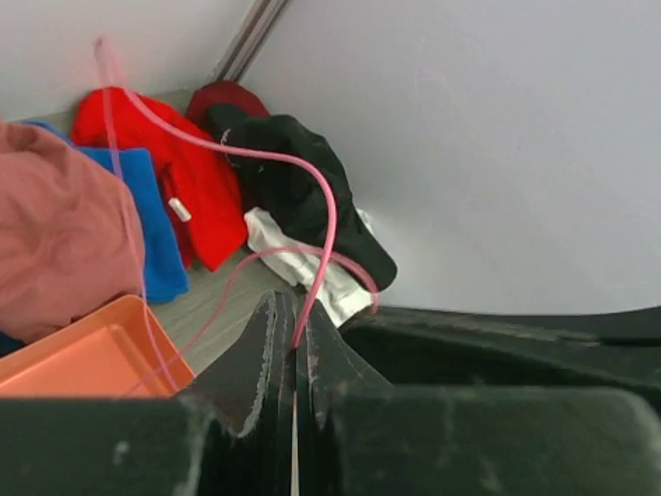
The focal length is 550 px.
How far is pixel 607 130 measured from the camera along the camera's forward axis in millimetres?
547

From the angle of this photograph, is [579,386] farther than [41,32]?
No

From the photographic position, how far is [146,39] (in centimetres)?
61.7

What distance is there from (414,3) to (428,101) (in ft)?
0.356

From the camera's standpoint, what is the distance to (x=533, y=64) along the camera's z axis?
1.847 feet

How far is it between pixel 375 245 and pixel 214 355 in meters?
0.214

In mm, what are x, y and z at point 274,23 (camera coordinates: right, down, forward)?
(-74, -298, 718)

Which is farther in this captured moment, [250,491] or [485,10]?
[485,10]

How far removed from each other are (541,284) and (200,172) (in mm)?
411

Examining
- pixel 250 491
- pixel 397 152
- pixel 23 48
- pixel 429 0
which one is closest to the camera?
pixel 250 491

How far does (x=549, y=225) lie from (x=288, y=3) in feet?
1.385

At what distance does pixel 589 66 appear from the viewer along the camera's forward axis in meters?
0.536

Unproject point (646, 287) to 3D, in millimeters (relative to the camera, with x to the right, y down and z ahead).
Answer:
(325, 40, 578)

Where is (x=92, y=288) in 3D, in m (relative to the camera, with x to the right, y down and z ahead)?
(-0.202, 0.034, 0.456)

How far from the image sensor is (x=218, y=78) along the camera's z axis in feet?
2.566

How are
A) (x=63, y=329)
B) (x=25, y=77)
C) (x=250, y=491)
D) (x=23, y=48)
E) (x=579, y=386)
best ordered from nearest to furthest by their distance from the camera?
(x=250, y=491), (x=579, y=386), (x=63, y=329), (x=23, y=48), (x=25, y=77)

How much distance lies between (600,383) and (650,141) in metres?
0.486

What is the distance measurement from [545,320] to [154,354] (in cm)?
42.9

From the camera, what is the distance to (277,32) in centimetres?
72.4

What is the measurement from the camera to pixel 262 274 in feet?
2.209

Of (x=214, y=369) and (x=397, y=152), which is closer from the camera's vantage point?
(x=214, y=369)

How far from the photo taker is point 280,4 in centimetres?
69.3

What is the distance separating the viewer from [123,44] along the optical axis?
59.6cm
